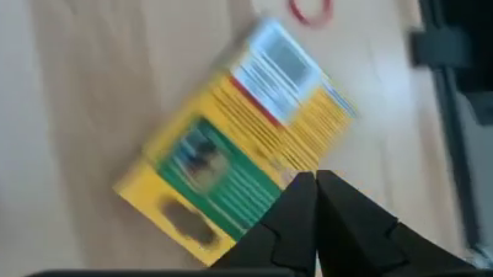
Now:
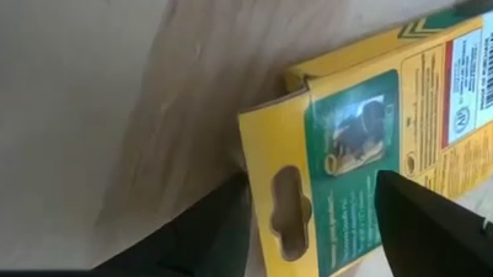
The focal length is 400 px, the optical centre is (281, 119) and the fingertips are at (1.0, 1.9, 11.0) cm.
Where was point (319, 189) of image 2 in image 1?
[196, 201]
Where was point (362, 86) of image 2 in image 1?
[182, 136]
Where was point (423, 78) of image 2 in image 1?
[225, 105]
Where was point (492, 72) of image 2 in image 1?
[285, 66]
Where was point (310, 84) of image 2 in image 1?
[147, 154]
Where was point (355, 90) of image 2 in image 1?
[180, 141]
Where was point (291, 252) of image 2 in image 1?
[207, 242]
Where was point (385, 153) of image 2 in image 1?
[231, 158]
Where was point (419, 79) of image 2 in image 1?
[223, 108]
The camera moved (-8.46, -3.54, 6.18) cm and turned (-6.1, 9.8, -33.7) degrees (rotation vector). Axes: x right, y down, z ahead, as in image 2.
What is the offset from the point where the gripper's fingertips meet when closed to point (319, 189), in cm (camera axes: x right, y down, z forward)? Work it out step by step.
Same point in image 1: (196, 201)
Lens distortion: small
Without the rotation = (196, 201) rotated by (6.1, -9.8, 33.7) degrees = (105, 79)
Shift in x = 105 − 319 = -214 px
Pixels from centre = 105 − 281 = -176 px
Depth = (focal length × move right − pixels from centre × move ahead) / shift = (400 × (-8.46) − (-176) × 6.18) / (-214) = (-3384 − (-1087.68)) / (-214) = -2296.32 / (-214) = 10.7 cm
Right of the camera = (x − centre x) × depth / focal length = (319 − 281) × 10.7 / 400 = 1.0 cm
Down from the camera = (y − centre y) × depth / focal length = (189 − 119) × 10.7 / 400 = 1.9 cm
From the fingertips = (right, down, depth) − fingertips = (1.0, 1.9, 10.7) − (1.0, 1.9, 11.0) = (0.0, 0.0, -0.3) cm
Between the fingers? yes
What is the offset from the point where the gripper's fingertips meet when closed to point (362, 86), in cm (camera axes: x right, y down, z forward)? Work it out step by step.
Same point in image 1: (182, 136)
Lens distortion: small
Without the rotation = (182, 136) rotated by (6.1, -9.8, 33.7) degrees = (129, 13)
Shift in x = 129 − 362 = -233 px
Pixels from centre = 129 − 281 = -152 px
Depth = (focal length × move right − pixels from centre × move ahead) / shift = (400 × (-8.46) − (-152) × 6.18) / (-233) = (-3384 − (-939.36)) / (-233) = -2444.64 / (-233) = 10.5 cm
Right of the camera = (x − centre x) × depth / focal length = (362 − 281) × 10.5 / 400 = 2.1 cm
Down from the camera = (y − centre y) × depth / focal length = (86 − 119) × 10.5 / 400 = -0.9 cm
From the fingertips = (right, down, depth) − fingertips = (2.1, -0.9, 10.5) − (1.0, 1.9, 11.0) = (1.1, -2.8, -0.5) cm
Between the fingers? no
